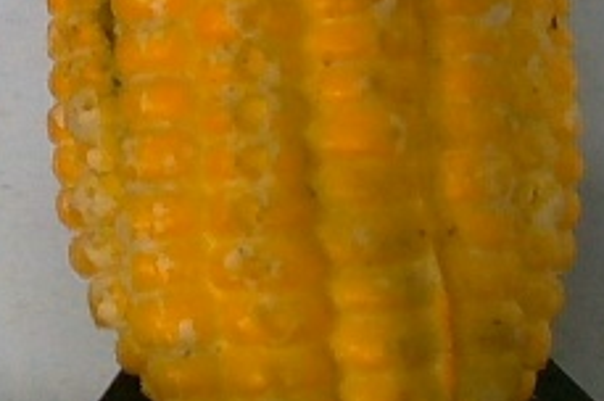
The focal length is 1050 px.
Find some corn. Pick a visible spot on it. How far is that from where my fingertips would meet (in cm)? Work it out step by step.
Where the fingertips would meet: at (300, 351), depth ≈ 10.0 cm
Corn: at (312, 122), depth ≈ 7.7 cm
Forward = object depth - fingertip depth = 7.7 - 10.0 = -2.3 cm
Right of the fingertips ≈ -0.1 cm
Down from the fingertips ≈ -2.2 cm
Distance = √(forward² + right² + down²) = √((-2.3)² + (-0.1)² + (-2.2)²) = 3.2 cm
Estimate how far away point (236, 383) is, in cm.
7.7
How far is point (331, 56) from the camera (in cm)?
7.7
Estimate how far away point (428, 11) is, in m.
0.08
